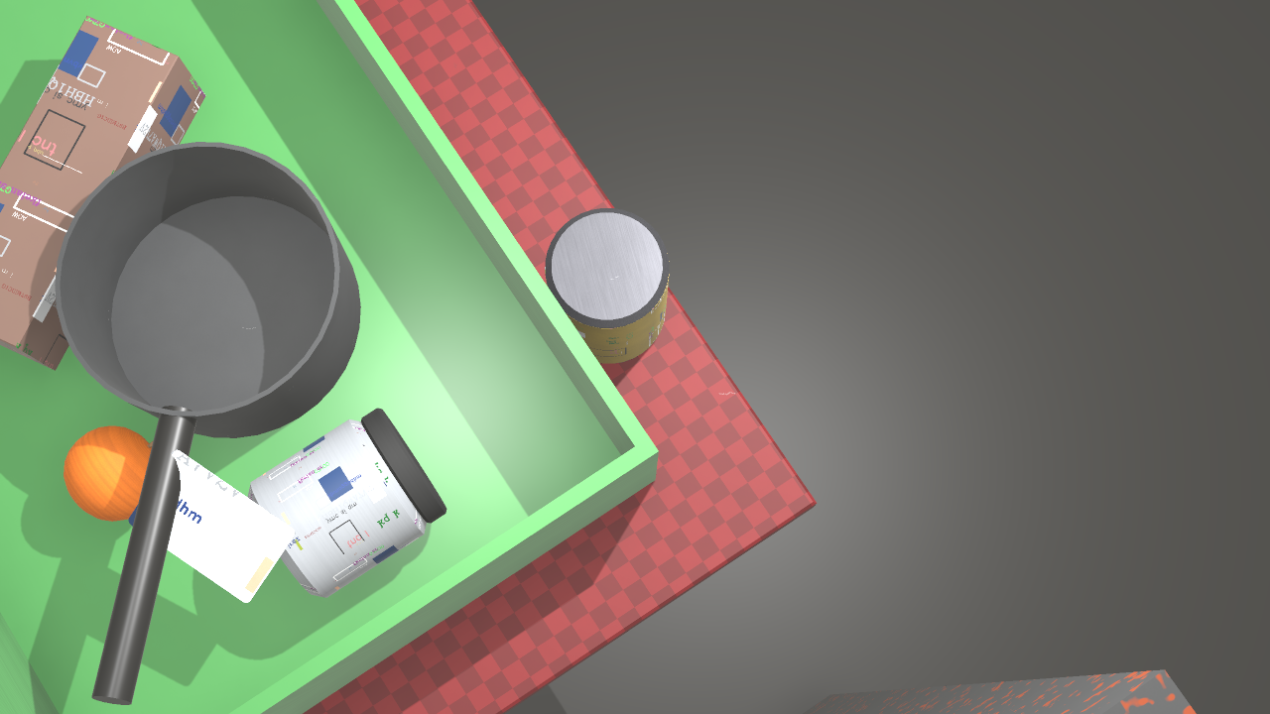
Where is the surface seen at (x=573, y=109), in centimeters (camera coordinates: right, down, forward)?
(-6.8, -27.6, 182.8)

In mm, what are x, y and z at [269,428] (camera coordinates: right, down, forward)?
(-234, 46, 1049)

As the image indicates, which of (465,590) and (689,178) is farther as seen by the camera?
(689,178)

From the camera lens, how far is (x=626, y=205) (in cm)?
180.5

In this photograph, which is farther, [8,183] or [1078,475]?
[1078,475]

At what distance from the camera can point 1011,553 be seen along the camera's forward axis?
1.726 m

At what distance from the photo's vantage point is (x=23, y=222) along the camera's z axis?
1012 millimetres

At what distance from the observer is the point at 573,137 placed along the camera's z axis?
5.976ft

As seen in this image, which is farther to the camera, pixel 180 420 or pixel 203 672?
pixel 203 672

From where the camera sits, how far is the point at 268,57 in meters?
1.110

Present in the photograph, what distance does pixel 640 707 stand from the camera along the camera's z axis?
1691 millimetres

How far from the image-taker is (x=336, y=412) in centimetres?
105.9

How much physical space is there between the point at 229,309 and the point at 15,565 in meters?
0.210

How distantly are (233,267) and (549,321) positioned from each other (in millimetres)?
243

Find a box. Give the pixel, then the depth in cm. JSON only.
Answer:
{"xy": [70, 157], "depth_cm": 102.1}

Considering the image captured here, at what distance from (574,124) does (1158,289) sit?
0.665 m

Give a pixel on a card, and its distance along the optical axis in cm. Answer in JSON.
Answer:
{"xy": [223, 532], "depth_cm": 95.8}

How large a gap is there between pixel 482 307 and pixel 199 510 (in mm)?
229

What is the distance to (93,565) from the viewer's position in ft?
3.405
